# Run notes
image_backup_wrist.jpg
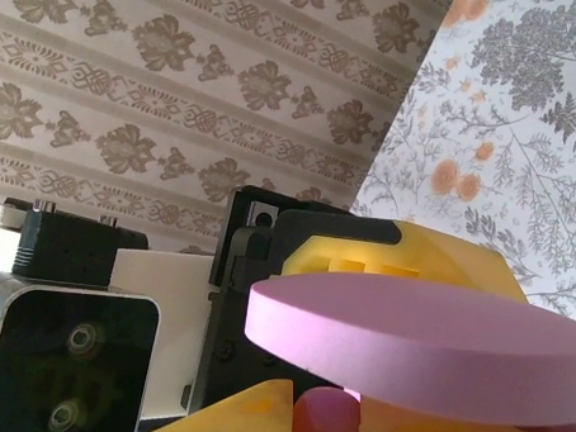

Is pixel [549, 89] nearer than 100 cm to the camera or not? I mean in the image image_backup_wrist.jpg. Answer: yes
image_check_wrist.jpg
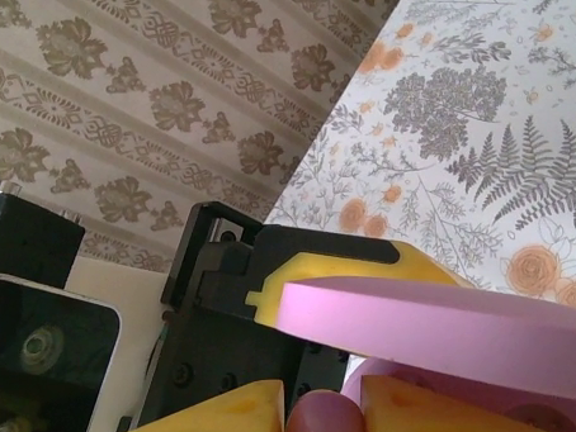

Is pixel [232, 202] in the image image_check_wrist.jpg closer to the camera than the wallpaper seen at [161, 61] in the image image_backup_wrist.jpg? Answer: no
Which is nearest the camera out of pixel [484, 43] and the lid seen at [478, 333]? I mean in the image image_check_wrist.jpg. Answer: lid seen at [478, 333]
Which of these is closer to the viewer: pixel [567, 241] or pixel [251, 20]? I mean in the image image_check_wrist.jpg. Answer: pixel [567, 241]
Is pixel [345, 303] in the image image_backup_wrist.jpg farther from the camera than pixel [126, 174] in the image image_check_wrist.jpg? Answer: no
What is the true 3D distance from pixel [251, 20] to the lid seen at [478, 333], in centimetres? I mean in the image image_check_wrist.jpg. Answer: 64.0
